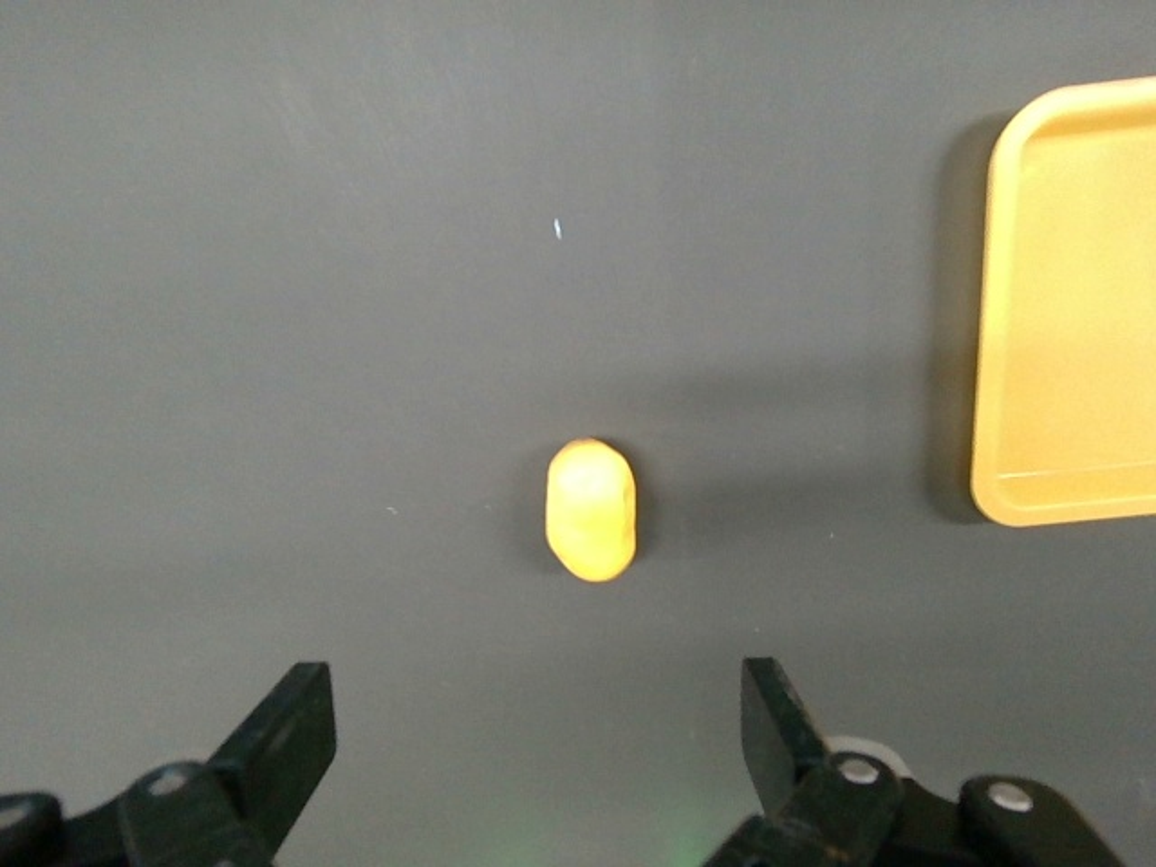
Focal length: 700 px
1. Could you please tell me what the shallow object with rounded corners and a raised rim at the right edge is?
A tray
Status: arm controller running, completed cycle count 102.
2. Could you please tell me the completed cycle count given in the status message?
102 cycles
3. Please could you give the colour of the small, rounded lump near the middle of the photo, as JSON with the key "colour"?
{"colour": "yellow"}
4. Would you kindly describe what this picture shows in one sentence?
A small, smooth yellow lump lies on a plain grey surface, with part of a yellow tray at the right and two black gripper fingers at the bottom.
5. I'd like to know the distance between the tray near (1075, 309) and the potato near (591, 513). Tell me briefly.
About 331 mm, straight-line.
